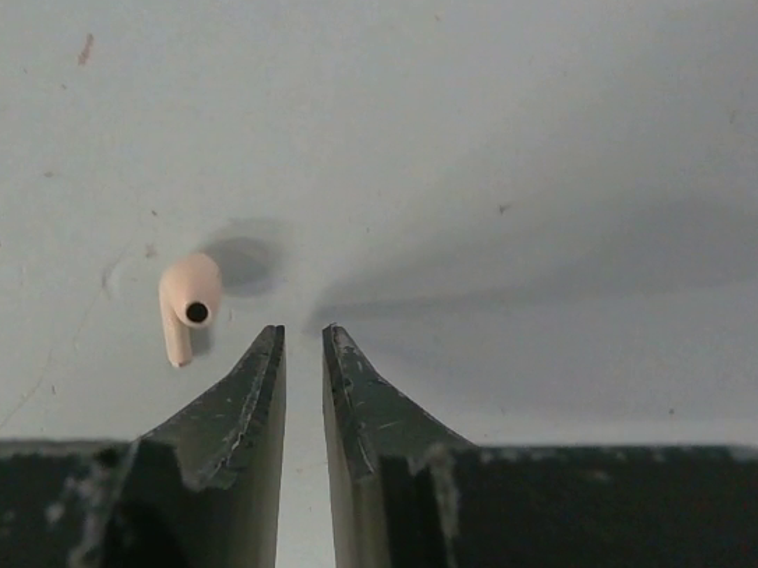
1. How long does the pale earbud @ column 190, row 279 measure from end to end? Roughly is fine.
approximately 28 mm
